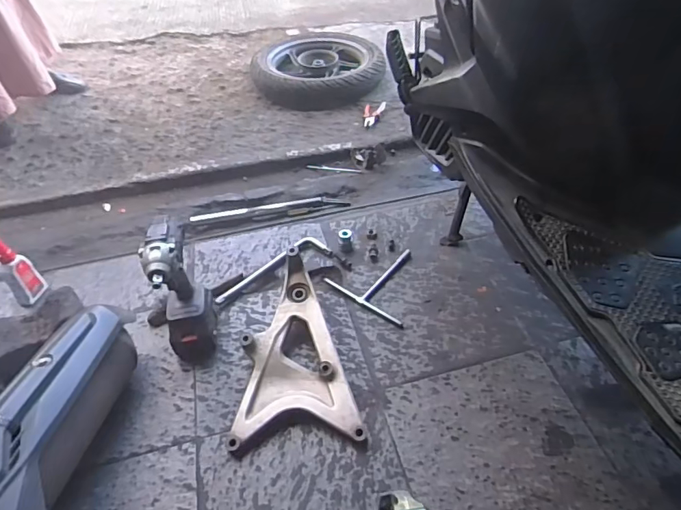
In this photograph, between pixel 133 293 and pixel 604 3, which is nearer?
pixel 604 3

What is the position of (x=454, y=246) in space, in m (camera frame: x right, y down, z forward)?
(0.251, -0.020, 1.055)

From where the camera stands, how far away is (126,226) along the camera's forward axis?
4.090 ft

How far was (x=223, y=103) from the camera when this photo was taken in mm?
1681

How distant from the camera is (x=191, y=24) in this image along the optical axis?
216.0cm

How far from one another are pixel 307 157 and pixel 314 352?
0.708 metres

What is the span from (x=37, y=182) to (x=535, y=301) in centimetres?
134.1

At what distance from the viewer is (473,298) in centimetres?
95.0

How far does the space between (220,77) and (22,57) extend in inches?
25.21

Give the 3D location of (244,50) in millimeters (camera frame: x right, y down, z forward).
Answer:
(-392, -839, 1959)

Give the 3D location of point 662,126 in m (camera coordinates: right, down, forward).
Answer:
(0.406, -0.163, 0.588)

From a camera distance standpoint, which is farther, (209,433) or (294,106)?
(294,106)

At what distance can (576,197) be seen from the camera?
642 mm

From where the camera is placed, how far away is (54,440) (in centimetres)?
66.5

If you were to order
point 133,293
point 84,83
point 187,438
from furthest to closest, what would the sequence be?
point 84,83 → point 133,293 → point 187,438

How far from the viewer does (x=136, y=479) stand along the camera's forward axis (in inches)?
29.69

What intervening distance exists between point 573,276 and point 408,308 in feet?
1.259

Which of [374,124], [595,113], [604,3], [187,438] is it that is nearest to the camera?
[604,3]

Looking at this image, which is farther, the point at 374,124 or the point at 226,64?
the point at 226,64

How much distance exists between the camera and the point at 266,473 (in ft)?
2.441

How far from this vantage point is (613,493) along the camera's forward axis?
686 mm

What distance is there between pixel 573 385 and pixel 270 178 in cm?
91.9

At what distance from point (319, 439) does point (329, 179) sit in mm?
741
